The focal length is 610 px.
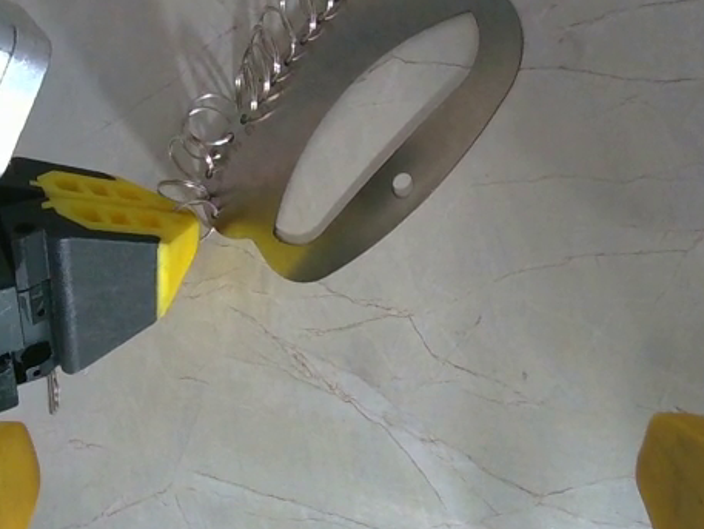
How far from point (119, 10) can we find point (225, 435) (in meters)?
0.22

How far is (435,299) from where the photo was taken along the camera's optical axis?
0.19 meters

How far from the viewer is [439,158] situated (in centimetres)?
19.1

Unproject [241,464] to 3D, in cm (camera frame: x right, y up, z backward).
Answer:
(-4.3, -7.8, -23.9)

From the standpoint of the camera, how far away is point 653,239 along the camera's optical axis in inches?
6.15

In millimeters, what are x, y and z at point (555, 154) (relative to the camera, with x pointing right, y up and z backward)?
(57, 31, -171)

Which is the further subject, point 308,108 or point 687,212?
point 308,108

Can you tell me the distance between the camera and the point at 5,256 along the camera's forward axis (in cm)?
17.5

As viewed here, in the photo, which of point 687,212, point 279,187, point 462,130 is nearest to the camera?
point 687,212

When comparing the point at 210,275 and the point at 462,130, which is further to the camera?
the point at 210,275

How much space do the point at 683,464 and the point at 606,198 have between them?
0.09 m

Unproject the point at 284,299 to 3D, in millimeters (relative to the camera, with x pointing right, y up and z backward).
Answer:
(-26, -13, -228)

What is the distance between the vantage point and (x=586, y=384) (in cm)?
16.5

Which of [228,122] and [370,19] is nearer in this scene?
[370,19]

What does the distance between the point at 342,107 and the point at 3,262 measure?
120 millimetres

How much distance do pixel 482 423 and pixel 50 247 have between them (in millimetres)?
141

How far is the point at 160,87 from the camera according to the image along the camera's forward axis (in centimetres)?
27.6

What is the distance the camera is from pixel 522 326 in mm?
176

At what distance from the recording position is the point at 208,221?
0.25m

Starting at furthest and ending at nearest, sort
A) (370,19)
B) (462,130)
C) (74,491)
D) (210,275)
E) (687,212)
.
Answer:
(74,491), (210,275), (370,19), (462,130), (687,212)

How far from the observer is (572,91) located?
16.8cm

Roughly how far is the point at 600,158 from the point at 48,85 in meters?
0.31

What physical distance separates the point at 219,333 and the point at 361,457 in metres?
0.08
